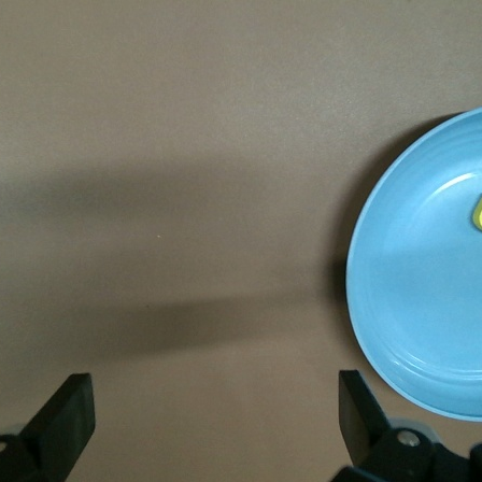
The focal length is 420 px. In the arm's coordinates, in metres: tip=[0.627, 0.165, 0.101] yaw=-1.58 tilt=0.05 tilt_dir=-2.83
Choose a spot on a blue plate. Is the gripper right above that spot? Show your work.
Blue plate: at (468, 315)
Going straight down, the gripper lands at: (223, 292)
Gap right in the image ≈ 0.160 m
Gap up in the image ≈ -0.018 m
Image right, in the arm's axes = (cos(yaw), sin(yaw)) = (cos(-1.58), sin(-1.58)) = (-0.009, -1.000)
Image up, in the arm's axes = (-sin(yaw), cos(yaw)) = (1.000, -0.009)
Move = gap right * image right + gap up * image up = 0.160 * (-0.009, -1.000) + (-0.018) * (1.000, -0.009) = (-0.019, -0.160) m
Goal = tip + move = (0.627, 0.165) + (-0.019, -0.160) = (0.608, 0.005) m
Length of the move = sqrt((-0.019)^2 + (-0.160)^2) = 0.161 m
Lined up (within 0.02 m)? 0.161 >= 0.02, so no
